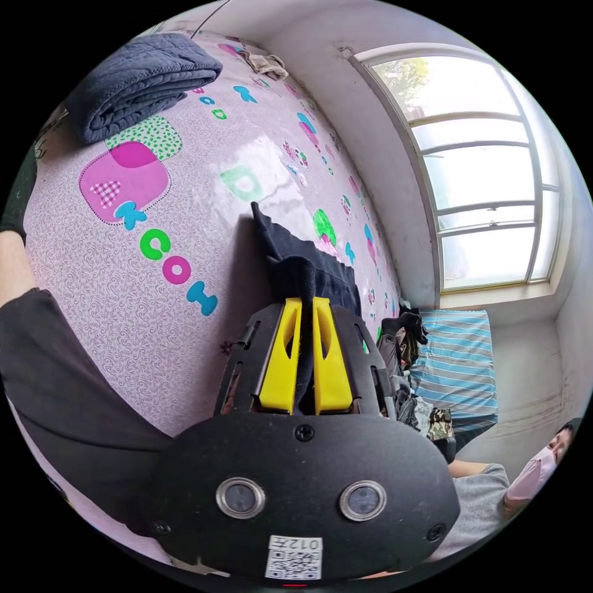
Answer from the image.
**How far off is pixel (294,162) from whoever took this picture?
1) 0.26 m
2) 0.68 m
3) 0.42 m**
3)

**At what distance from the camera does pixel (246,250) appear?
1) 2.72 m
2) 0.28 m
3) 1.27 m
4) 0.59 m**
2)

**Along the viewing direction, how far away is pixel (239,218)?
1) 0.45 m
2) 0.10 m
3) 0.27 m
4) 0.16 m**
3)

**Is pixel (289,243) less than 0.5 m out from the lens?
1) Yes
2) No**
1)

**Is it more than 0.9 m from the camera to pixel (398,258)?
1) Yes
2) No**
1)

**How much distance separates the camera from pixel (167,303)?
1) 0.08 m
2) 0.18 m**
2)

